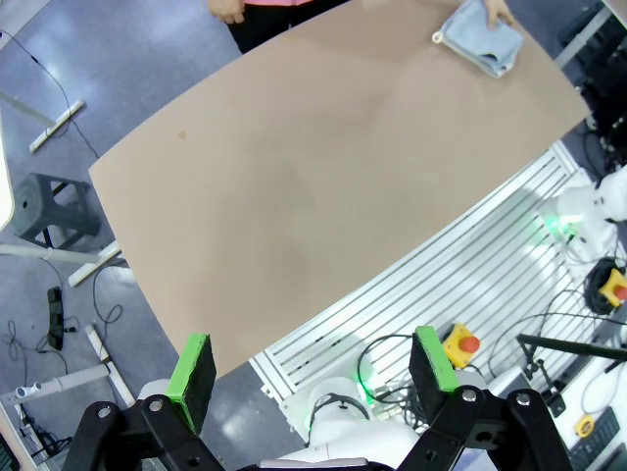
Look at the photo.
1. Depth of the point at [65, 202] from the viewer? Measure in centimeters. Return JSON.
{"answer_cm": 168.5}
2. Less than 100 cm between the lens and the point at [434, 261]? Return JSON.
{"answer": true}
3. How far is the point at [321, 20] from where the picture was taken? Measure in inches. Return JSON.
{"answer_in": 30.4}
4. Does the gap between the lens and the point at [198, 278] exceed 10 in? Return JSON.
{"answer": true}
